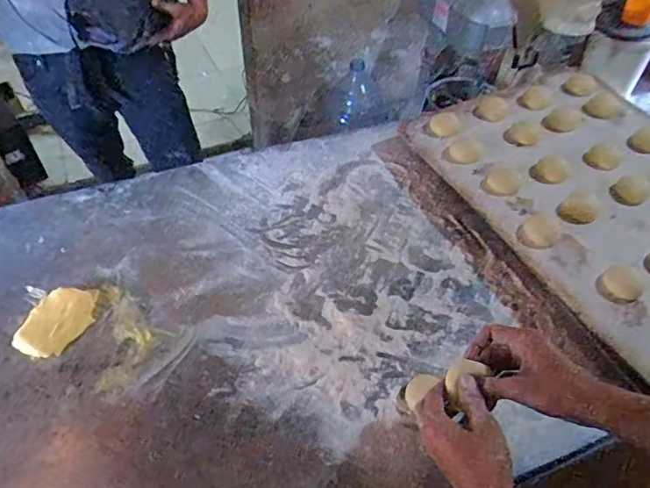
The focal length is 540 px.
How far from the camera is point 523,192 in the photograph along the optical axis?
2.762ft

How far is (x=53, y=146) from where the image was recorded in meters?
2.32

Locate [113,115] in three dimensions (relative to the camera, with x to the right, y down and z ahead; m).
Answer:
(-0.558, -0.339, 1.417)

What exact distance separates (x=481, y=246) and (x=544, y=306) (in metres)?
0.14

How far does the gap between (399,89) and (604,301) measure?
1.58 meters

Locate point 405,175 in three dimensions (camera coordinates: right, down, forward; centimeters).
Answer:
(13.8, -11.8, 91.9)

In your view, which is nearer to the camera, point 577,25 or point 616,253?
point 616,253

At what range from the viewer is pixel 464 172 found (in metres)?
0.87

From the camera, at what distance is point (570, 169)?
873 millimetres

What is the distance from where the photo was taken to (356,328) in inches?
27.98

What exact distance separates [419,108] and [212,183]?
156.2cm

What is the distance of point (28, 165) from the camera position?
6.612ft

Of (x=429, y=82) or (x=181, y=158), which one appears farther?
(x=429, y=82)

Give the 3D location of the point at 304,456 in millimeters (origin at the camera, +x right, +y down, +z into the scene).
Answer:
(-23, 238, 600)

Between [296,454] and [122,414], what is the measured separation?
203 millimetres

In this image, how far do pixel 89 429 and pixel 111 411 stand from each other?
0.094 feet

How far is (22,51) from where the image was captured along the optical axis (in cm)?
125.8

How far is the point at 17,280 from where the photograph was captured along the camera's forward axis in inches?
29.11

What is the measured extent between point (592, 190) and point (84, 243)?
77.1 cm

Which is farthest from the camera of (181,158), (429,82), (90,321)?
(429,82)

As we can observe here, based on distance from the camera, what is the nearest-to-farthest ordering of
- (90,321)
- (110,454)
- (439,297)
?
1. (110,454)
2. (90,321)
3. (439,297)

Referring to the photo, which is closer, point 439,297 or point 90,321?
point 90,321

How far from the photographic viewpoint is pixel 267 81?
7.060ft
